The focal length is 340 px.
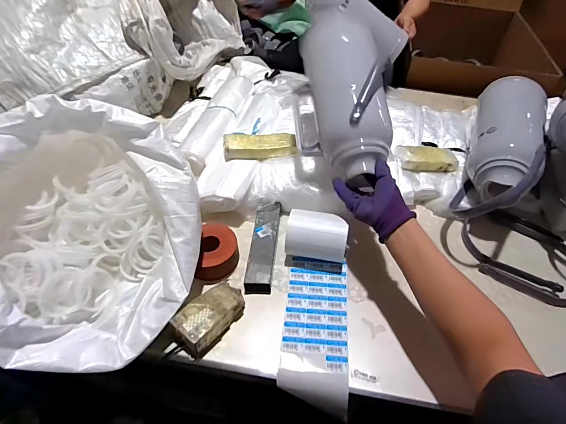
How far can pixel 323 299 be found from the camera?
59.8 cm

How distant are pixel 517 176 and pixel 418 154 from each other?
21.9 cm

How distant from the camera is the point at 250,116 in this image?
842 mm

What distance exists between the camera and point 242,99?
0.912 meters

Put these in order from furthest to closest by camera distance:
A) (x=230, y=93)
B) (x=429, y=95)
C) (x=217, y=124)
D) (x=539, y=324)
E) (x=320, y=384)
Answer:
1. (x=429, y=95)
2. (x=230, y=93)
3. (x=217, y=124)
4. (x=539, y=324)
5. (x=320, y=384)

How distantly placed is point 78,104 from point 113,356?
385 millimetres

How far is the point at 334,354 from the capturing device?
1.736ft

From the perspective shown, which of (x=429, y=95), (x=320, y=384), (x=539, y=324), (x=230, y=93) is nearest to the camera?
(x=320, y=384)

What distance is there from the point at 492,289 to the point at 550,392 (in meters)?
0.371

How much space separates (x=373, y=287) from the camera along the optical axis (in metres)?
0.640

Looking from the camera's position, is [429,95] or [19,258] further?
[429,95]

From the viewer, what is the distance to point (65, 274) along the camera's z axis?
551 millimetres

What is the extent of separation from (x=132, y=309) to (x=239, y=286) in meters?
0.173

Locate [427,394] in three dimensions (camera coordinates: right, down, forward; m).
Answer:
(0.218, 0.275, 0.488)

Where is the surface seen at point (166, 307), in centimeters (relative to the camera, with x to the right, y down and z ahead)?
(-17.6, 14.7, 53.9)

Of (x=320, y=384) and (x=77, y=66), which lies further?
(x=77, y=66)

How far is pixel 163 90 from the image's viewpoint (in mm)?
955

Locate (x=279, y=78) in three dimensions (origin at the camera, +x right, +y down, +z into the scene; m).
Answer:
(-0.006, -0.401, 1.017)

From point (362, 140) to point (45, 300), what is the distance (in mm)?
566

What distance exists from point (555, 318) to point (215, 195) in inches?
26.39

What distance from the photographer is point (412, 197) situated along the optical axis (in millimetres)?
695

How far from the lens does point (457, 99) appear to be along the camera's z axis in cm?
105.7

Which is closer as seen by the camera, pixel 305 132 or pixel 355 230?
pixel 355 230
